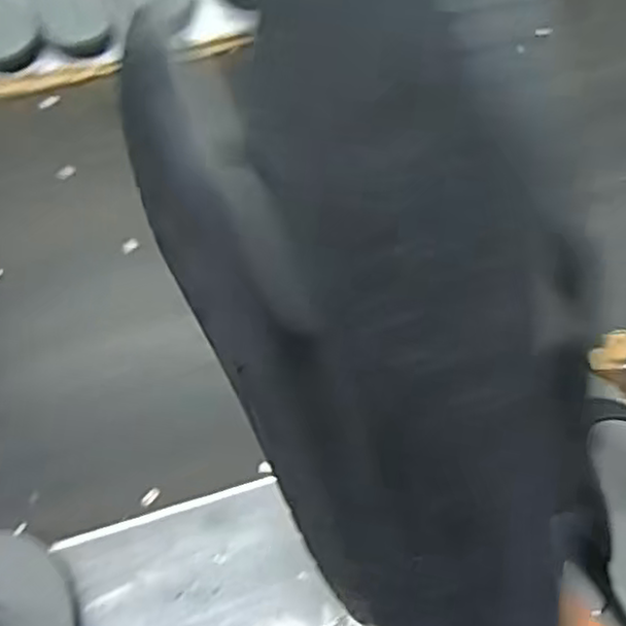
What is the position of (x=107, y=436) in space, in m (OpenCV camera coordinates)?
(-0.179, 0.110, 0.614)

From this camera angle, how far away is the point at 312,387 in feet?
0.960

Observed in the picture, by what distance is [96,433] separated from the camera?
0.615 metres

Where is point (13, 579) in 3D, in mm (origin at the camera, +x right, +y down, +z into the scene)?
(-221, 198, 504)

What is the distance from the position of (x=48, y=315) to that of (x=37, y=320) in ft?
0.037

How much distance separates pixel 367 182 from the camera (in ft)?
0.807

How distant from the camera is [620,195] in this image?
72.7 centimetres

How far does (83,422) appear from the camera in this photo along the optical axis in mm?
619

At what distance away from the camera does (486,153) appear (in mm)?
209

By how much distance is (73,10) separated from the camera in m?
0.917

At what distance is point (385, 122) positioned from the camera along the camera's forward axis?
23.6cm

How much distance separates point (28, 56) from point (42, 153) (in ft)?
0.510

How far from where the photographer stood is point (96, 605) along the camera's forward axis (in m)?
0.501

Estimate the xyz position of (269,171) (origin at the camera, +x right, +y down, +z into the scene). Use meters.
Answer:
(-0.017, -0.049, 0.281)
